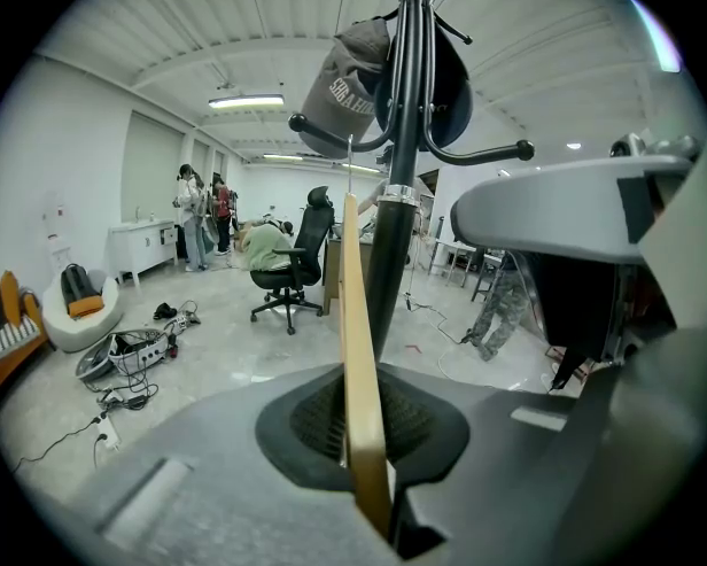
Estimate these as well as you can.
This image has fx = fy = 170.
**Compared with point (x=318, y=361), is point (x=310, y=265) farther from the camera?**
Yes.

**What's the depth of point (x=315, y=159) in this frame? [feet]**
Approximately 14.5 ft.

**Work out how far point (x=310, y=265) is from point (x=287, y=261). [feet]**
Approximately 0.6 ft.

**Please tell me the depth of point (x=261, y=163) as seen from the camera. [feet]**
Approximately 14.4 ft.

**So how far is point (x=418, y=357) from point (x=315, y=159)? [feet]**
Approximately 18.2 ft.

**Which is further into the scene, point (x=418, y=357) or point (x=452, y=168)?**
Point (x=452, y=168).

